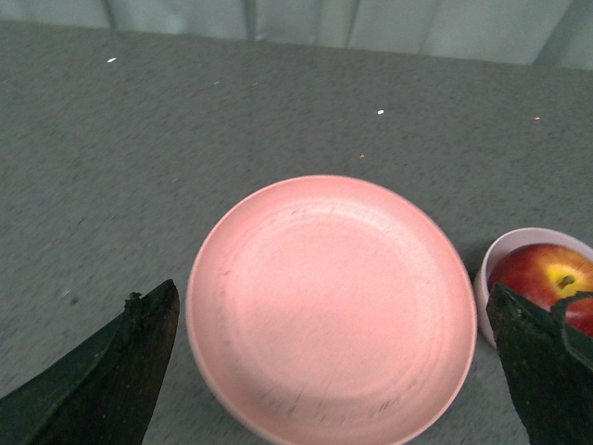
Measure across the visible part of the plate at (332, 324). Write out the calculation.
True span ≈ 22.1 cm
Opposite edges: (186, 310), (475, 310)
Span in the image = 475 - 186 = 289 px
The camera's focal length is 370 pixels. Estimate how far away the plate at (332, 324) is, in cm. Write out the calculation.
Depth = focal length × true span / span in the image = 370 × 22.1 / 289 = 28.3 cm
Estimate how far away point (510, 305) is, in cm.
9.1
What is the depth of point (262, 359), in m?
0.282
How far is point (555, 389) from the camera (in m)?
0.077
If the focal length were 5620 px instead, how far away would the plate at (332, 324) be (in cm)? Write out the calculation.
Depth = focal length × true span / span in the image = 5620 × 22.1 / 289 = 429.8 cm
